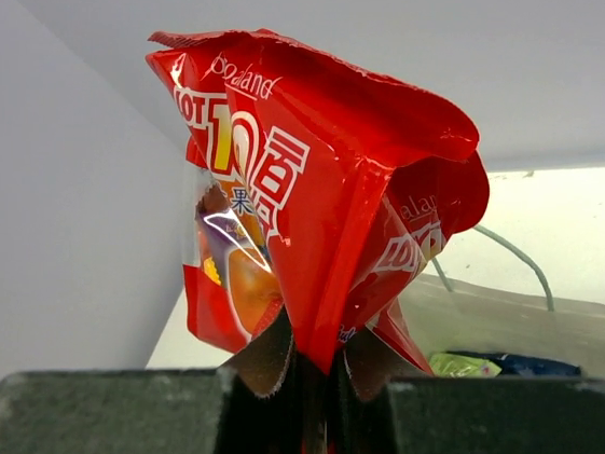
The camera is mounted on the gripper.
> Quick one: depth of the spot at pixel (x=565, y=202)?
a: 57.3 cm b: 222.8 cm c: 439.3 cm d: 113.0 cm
a
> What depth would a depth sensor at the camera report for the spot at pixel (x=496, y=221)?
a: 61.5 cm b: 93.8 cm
a
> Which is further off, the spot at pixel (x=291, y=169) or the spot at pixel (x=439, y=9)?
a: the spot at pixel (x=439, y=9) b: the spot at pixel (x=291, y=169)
a
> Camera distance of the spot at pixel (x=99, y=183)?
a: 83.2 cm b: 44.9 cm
a
